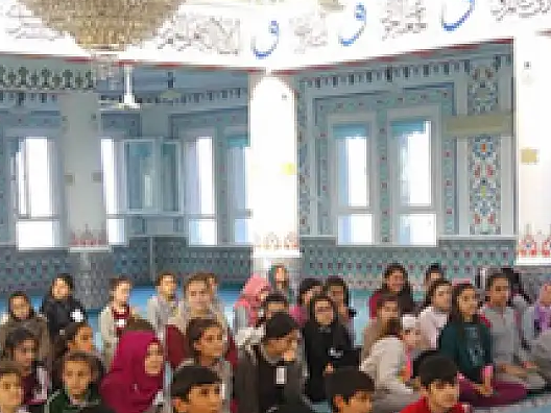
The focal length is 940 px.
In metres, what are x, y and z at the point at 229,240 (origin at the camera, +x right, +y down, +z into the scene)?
(-0.61, 0.45, 12.49)

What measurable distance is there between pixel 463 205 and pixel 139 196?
5.23m

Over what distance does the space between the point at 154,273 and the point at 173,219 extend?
822mm

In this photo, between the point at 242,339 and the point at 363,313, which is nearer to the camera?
the point at 242,339

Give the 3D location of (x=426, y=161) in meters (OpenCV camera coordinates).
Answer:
(1.66, -0.50, 10.22)

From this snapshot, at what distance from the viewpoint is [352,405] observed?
2.82 metres

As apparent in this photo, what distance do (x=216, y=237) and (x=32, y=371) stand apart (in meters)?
7.86

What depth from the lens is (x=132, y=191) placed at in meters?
13.3

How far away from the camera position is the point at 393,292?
230 inches

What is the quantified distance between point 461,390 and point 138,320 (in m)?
1.73

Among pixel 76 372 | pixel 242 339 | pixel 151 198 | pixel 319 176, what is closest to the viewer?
pixel 76 372

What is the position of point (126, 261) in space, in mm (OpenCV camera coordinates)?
(-2067, 764, 13338)

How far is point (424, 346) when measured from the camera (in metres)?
5.21

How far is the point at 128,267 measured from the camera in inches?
525

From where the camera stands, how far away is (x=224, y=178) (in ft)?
40.9

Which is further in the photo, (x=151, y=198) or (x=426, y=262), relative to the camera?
(x=151, y=198)

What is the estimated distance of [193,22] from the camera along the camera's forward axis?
24.9 ft

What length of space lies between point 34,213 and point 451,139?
5678 millimetres

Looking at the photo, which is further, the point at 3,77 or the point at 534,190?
the point at 3,77

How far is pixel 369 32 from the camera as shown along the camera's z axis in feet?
23.9

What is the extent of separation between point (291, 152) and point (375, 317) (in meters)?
3.09

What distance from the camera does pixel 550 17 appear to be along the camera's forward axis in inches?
242

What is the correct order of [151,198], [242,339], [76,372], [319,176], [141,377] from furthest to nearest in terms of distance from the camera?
[151,198] → [319,176] → [242,339] → [141,377] → [76,372]
